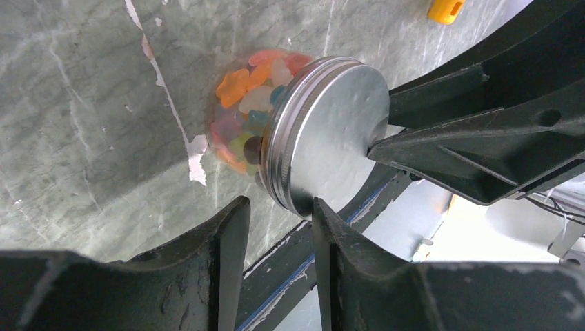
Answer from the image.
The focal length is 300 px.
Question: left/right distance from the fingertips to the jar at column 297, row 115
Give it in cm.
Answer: right: 0.8cm

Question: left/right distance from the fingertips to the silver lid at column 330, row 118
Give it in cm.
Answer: right: 2.3cm

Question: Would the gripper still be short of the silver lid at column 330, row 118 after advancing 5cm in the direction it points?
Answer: no

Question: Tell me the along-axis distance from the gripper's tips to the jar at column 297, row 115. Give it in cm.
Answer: about 1.3cm

